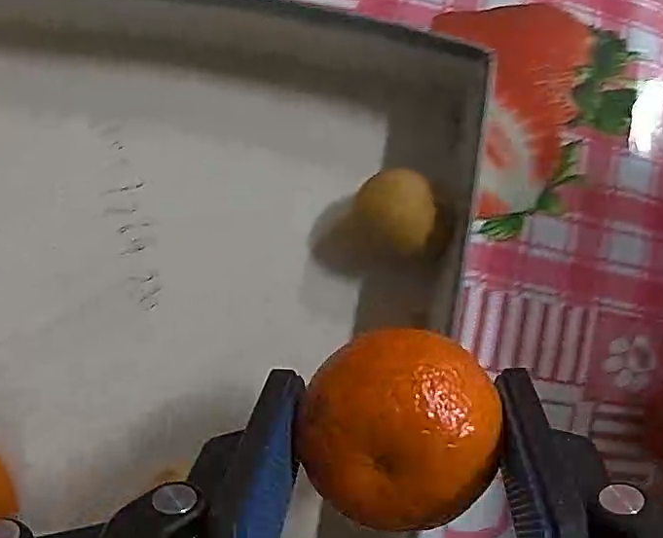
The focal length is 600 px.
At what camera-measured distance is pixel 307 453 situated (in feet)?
0.355

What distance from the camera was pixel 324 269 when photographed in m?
0.178

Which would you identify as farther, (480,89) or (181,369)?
(181,369)

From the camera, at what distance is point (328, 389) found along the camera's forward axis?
0.106 metres

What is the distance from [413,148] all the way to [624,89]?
8.2 centimetres

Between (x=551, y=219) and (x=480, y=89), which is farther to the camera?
(x=551, y=219)

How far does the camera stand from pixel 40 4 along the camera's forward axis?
0.168 m

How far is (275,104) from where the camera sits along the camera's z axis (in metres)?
0.184

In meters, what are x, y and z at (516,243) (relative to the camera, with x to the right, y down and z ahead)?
(0.058, -0.008, 0.182)

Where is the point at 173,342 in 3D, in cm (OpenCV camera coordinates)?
(-4.8, 2.2, 17.6)

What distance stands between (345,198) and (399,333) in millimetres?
76

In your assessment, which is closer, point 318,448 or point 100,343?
point 318,448

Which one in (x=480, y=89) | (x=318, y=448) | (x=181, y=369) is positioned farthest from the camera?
(x=181, y=369)

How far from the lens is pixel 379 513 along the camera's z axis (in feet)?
0.337

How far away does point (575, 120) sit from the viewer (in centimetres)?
18.6

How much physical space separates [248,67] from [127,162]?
0.162 feet

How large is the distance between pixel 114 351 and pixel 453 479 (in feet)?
0.383

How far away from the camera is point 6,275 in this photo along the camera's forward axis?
0.179 meters

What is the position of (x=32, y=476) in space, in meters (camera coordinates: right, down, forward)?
(-0.099, 0.068, 0.171)

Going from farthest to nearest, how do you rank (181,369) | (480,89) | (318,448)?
(181,369), (480,89), (318,448)

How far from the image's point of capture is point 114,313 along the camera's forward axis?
177 mm

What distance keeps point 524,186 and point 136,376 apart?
135 mm
